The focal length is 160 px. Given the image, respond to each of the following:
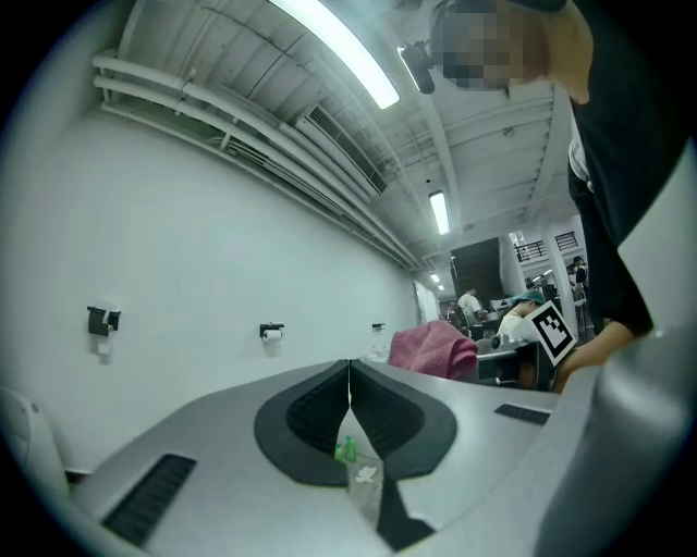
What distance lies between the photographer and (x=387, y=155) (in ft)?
5.43

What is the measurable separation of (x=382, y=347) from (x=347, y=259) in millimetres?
1526

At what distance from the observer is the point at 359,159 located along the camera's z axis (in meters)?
1.49

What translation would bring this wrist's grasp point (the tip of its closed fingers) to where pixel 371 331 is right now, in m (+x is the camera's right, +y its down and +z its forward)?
(0.374, 0.735, 2.294)

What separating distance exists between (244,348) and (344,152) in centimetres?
190.2

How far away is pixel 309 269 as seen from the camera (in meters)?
1.74

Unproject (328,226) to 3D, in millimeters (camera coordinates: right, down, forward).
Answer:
(-249, -719, 2189)

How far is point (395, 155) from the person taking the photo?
4.640 feet

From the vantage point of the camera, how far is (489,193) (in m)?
2.04

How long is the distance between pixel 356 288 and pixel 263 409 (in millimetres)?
2319

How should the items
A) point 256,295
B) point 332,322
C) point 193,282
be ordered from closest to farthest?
point 193,282, point 256,295, point 332,322

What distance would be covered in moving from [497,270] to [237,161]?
5.57m

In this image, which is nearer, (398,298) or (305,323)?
(305,323)

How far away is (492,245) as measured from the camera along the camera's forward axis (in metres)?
3.30

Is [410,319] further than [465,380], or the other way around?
[410,319]

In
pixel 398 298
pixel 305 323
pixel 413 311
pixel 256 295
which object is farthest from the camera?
pixel 413 311

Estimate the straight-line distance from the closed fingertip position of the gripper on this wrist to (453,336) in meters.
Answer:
0.12

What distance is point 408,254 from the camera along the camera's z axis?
11.256 feet

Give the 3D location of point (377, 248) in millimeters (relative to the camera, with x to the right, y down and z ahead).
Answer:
(633, -631, 3326)

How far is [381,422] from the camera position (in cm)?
6.9

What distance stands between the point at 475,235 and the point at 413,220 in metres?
1.79

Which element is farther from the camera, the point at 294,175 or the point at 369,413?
the point at 294,175

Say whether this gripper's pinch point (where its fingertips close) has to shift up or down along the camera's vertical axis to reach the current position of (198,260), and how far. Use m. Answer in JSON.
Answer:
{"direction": "up", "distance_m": 0.182}

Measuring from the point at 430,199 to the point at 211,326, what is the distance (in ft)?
8.62

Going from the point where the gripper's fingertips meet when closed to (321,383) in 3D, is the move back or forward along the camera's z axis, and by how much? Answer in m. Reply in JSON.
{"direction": "back", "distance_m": 0.034}

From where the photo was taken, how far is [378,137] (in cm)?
144.7

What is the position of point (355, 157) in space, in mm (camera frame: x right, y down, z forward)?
(92, -1246, 1453)
